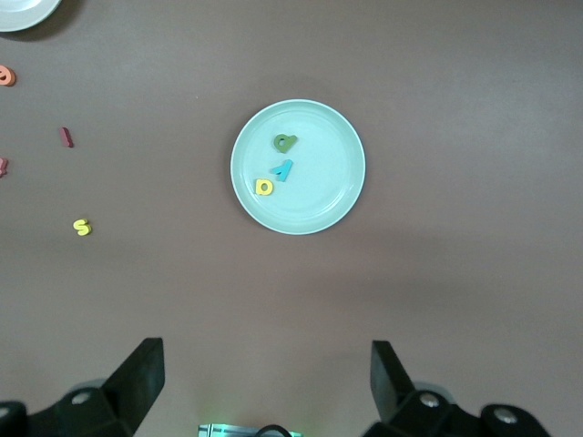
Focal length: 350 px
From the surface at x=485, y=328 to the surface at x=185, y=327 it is 53 centimetres.
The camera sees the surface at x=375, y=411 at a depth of 66 centimetres.
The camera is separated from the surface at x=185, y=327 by 60 centimetres.
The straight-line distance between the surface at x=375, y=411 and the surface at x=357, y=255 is 32 centimetres.
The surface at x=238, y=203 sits 55 centimetres from the camera.
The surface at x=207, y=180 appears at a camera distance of 54 centimetres.
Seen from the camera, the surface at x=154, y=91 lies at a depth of 51 centimetres.
